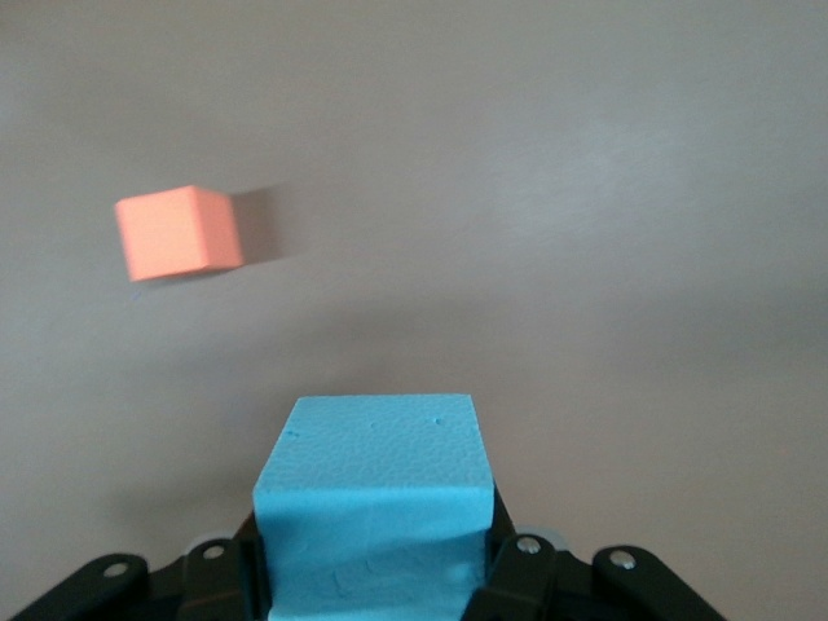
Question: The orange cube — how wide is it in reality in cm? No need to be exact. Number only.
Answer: 6

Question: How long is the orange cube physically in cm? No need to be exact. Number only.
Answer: 9

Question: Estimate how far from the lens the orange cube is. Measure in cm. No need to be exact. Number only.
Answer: 36

